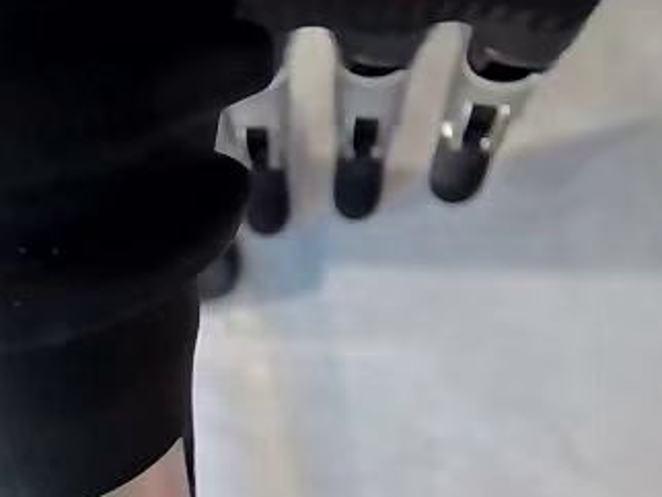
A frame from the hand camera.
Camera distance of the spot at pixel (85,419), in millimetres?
60 millimetres.
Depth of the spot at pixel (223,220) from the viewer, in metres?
0.064 metres.
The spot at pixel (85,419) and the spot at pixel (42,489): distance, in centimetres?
0.9 centimetres.
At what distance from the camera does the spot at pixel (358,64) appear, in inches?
5.5 inches.
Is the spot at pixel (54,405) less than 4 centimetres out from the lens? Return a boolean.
False
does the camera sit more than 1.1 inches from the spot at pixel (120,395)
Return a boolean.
True
